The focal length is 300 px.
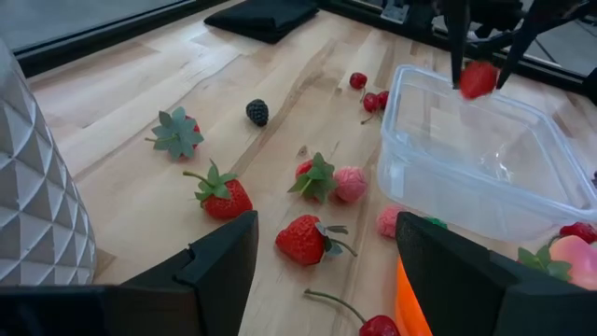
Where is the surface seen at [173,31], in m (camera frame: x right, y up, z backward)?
(-0.187, 0.205, -0.441)

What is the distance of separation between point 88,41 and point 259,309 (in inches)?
14.64

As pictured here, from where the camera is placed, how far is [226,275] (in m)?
0.073

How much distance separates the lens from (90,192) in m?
0.220

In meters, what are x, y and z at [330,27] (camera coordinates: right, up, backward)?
(0.056, 0.273, -0.574)

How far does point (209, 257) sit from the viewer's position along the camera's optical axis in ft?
0.229

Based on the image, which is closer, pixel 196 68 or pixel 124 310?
pixel 124 310

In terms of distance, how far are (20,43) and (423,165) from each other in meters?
0.423

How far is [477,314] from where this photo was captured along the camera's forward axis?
6.5 cm

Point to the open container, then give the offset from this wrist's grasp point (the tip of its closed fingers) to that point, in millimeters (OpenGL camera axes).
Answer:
(466, 154), offset (182, 38, -239)

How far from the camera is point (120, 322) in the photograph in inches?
1.47

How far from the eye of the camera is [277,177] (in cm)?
26.6

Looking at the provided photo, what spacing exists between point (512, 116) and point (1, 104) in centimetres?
40.3

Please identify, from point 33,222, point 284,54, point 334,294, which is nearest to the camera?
point 33,222

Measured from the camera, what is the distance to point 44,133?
0.397 ft

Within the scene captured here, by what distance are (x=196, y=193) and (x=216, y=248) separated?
0.150 m

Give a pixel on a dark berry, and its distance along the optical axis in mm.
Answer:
(256,113), 308 mm

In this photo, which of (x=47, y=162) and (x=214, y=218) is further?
(x=214, y=218)

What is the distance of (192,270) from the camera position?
0.207 feet
